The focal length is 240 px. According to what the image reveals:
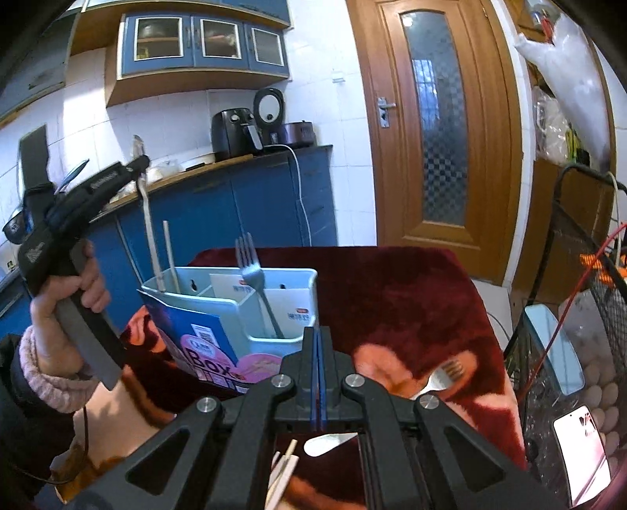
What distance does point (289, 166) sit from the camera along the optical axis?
1115 mm

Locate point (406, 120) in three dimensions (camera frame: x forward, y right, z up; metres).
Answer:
(1.015, 0.486, 0.802)

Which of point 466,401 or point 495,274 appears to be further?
point 495,274

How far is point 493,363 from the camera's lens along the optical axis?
19.5 centimetres

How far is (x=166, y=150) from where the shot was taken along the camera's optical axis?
98.1 cm

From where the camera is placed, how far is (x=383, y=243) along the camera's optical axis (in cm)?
147.1

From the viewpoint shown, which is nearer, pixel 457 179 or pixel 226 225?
pixel 226 225

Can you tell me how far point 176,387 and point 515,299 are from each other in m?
1.368

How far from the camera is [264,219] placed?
105.7cm

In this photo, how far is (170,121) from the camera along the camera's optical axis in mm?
936

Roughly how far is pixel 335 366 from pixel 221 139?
4.094 feet

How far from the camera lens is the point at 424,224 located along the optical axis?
126.8cm

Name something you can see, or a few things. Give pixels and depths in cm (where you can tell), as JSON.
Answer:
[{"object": "blue counter", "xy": [235, 188], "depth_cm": 88.5}, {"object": "wooden door", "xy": [439, 126], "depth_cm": 94.4}, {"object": "wire basket", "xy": [596, 283]}, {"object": "phone", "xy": [584, 451]}, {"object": "chopstick", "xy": [171, 255], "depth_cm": 25.3}, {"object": "air fryer", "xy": [231, 132], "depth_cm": 98.4}]

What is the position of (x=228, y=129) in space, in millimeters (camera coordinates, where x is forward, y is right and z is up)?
(971, -419, 700)

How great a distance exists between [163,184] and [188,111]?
0.790 m

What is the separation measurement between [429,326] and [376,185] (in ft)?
3.997

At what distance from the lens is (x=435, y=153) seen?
1039mm
